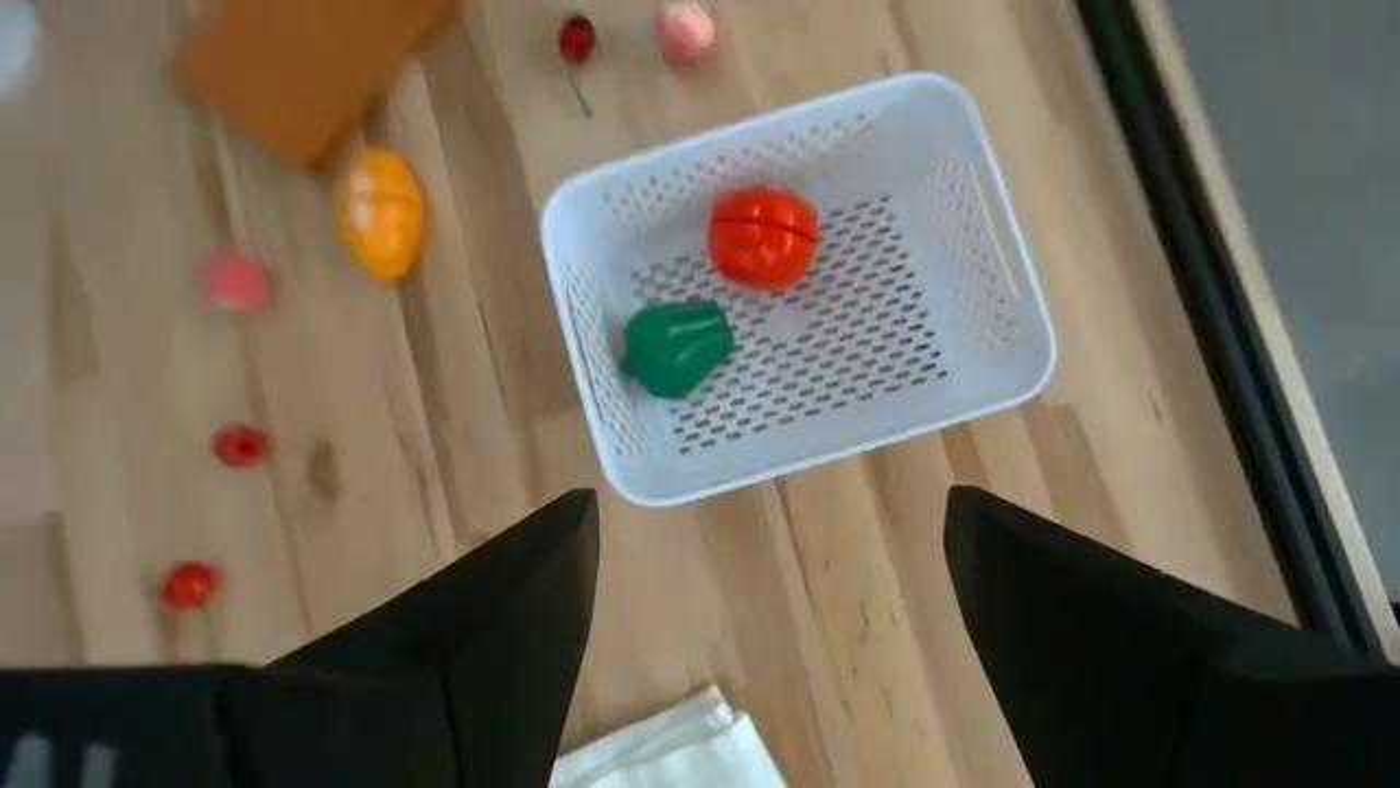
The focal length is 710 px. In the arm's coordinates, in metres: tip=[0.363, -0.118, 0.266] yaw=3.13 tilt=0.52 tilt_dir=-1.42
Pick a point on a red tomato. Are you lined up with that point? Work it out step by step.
Red tomato: pixel (764, 233)
Spot straight below the gripper: (781, 509)
Offset right in the image ≈ -0.006 m
Offset up in the image ≈ 0.129 m
Image right, in the arm's axes = (cos(yaw), sin(yaw)) = (cos(3.13), sin(3.13)) = (-1.000, 0.012)
Image up, in the arm's axes = (-sin(yaw), cos(yaw)) = (-0.012, -1.000)
Move = offset right * image right + offset up * image up = -0.006 * (-1.000, 0.012) + 0.129 * (-0.012, -1.000) = (0.004, -0.129) m
New position = tip + move = (0.363, -0.118) + (0.004, -0.129) = (0.367, -0.247) m
Distance to move = sqrt(0.004^2 + (-0.129)^2) = 0.129 m
Lined up (within 0.02 m)? 0.129 >= 0.02, so no
